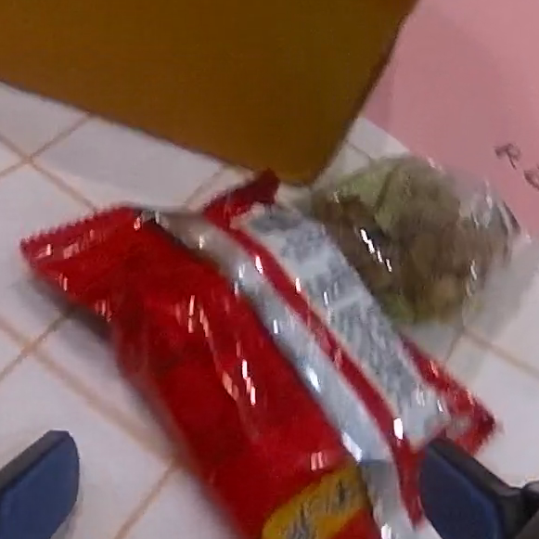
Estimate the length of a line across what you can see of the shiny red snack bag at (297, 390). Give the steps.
Real size ≈ 10.8 cm
Endpoints: (167, 212), (402, 534)
Apparent size = √((402 - 167)² + (534 - 212)²) = 399 px
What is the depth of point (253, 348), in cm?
16.9
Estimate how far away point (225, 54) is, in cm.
20.5
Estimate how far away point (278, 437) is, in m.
0.160
